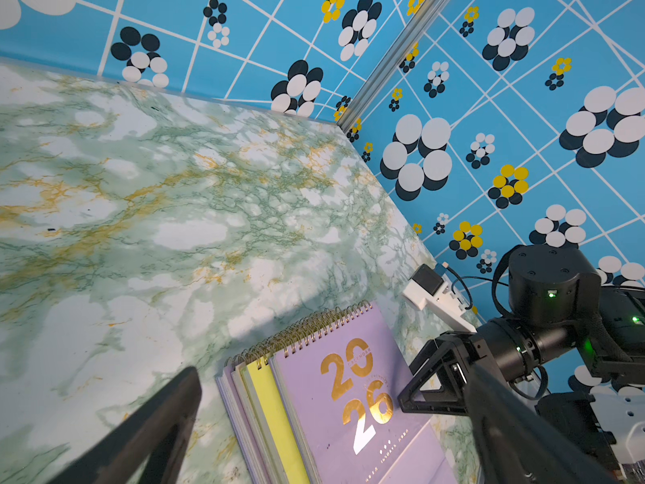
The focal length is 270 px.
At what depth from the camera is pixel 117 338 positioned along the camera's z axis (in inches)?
9.45

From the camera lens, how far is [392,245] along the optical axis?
628 mm

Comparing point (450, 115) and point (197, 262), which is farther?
point (450, 115)

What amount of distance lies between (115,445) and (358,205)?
0.592 m

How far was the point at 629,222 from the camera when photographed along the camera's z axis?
541mm

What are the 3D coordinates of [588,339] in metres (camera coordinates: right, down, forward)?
(0.265, 0.090, 0.267)

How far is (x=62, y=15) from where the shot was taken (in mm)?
327

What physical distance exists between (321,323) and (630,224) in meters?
0.684

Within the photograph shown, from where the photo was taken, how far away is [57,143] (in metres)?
0.291

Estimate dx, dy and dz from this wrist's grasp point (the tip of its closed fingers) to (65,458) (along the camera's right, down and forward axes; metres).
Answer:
(-0.174, 0.090, 0.095)

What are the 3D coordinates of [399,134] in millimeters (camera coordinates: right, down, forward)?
(235, -306, 797)

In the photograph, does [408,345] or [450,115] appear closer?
[408,345]

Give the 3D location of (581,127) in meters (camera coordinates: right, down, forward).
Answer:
(0.553, -0.229, 0.553)

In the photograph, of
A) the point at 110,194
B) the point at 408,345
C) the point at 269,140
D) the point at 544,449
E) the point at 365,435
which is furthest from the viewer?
the point at 269,140

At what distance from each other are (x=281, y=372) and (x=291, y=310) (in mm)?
114

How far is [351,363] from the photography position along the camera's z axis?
0.994 feet

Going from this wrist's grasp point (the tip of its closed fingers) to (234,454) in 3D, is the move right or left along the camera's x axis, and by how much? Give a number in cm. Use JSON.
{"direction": "left", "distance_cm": 7.8}

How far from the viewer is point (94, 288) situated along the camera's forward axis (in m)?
0.247

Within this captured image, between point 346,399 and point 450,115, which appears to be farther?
point 450,115

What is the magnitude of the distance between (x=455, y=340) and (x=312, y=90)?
64.2cm

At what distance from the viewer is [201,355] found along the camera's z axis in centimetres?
27.1

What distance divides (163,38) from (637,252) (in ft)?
3.155

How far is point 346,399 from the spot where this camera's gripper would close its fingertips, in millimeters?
208

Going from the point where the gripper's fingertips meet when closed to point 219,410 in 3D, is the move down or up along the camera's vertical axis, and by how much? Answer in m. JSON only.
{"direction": "down", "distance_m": 0.098}

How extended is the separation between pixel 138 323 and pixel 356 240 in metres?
0.385

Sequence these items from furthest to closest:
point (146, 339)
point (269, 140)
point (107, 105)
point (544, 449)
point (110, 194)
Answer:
point (269, 140)
point (107, 105)
point (110, 194)
point (146, 339)
point (544, 449)

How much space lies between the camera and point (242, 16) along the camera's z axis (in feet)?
1.483
